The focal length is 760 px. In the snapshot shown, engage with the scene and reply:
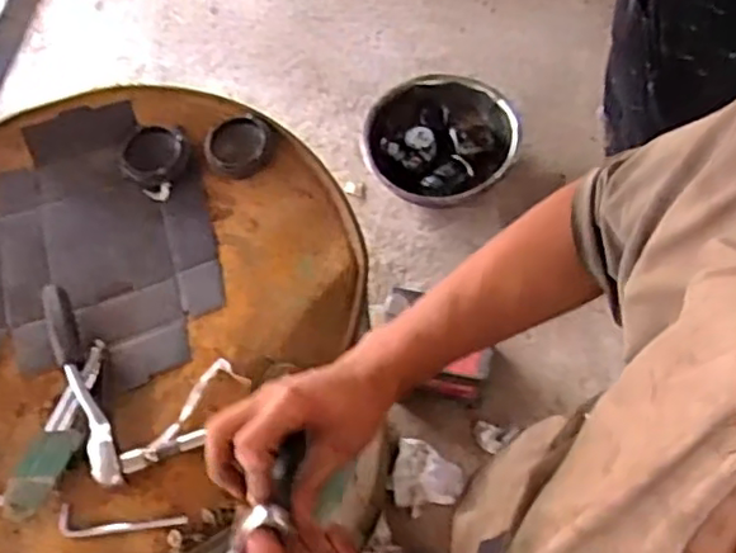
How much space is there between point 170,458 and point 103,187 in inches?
13.99

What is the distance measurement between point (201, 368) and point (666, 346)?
531 millimetres

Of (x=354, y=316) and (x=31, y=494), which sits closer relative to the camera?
(x=31, y=494)

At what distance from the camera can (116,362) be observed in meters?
0.810

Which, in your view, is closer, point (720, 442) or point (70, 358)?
point (720, 442)

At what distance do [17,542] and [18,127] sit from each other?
491mm

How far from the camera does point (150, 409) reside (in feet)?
2.509

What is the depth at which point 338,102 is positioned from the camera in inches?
86.85

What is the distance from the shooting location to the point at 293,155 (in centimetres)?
90.6

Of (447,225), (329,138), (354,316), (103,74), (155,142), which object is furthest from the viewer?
(103,74)

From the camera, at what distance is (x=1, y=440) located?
780 millimetres

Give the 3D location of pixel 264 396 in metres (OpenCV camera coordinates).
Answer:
(-0.069, 0.080, 0.509)

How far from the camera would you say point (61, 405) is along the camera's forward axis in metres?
0.765

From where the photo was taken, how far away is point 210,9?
2.440 m

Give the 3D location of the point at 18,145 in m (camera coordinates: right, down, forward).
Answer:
(-0.428, -0.161, 0.932)

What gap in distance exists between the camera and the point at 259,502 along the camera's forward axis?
0.480 metres

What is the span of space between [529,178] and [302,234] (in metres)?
1.238

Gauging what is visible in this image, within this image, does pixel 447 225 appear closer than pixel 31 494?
No

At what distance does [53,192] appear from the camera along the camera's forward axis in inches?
35.83

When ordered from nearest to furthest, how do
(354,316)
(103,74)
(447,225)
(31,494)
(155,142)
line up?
(31,494) → (354,316) → (155,142) → (447,225) → (103,74)

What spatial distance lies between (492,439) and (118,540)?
1076 millimetres

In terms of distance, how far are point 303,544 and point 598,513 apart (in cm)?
19.5

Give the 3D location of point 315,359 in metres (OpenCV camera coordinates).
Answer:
(-0.054, 0.085, 0.780)
